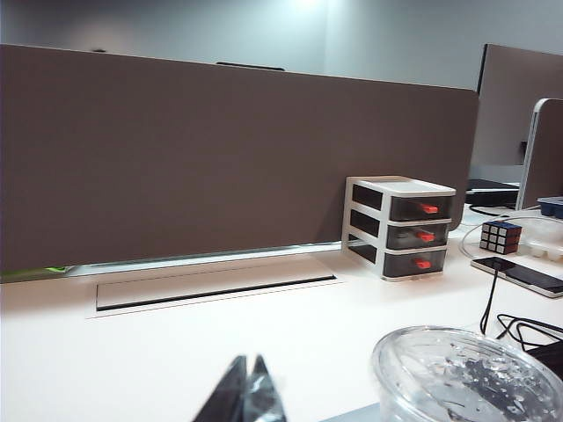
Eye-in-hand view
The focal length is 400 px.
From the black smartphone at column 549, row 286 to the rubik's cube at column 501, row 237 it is 19 cm.
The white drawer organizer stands 15 cm high.
